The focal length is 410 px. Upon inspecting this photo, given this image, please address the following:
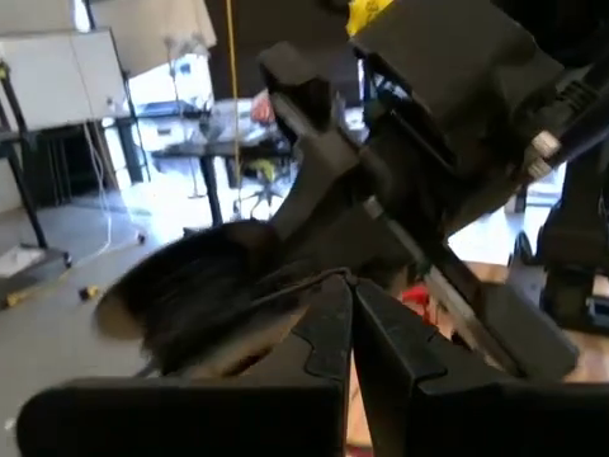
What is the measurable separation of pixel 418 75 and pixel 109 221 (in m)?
4.31

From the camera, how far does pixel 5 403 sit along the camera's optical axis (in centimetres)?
176.4

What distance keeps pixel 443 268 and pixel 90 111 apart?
14.144ft

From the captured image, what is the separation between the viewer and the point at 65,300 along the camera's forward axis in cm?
260.8

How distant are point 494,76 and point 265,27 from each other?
3452 millimetres

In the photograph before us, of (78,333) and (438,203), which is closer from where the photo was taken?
(438,203)

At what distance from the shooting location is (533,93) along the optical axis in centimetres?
11.1

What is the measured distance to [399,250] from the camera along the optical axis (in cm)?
15.5

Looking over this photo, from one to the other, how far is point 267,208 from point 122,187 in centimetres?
231.1

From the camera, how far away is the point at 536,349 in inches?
5.07

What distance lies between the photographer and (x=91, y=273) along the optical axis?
9.624 ft

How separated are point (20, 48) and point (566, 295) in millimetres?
4274

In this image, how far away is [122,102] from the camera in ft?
12.88

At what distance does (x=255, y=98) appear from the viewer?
10.987 ft

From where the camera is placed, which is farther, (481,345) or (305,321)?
(481,345)

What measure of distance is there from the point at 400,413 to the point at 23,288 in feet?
10.95

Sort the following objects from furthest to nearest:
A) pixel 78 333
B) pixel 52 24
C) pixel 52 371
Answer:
pixel 52 24 > pixel 78 333 > pixel 52 371

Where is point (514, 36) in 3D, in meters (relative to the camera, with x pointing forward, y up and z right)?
(0.114, 0.054, 0.059)

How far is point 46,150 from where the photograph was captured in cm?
402.2

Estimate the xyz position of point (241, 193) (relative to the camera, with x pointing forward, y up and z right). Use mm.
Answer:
(3656, 309, -558)

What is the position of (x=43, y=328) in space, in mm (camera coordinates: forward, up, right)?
(2322, -571, -1493)

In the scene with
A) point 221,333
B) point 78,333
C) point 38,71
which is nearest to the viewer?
point 221,333
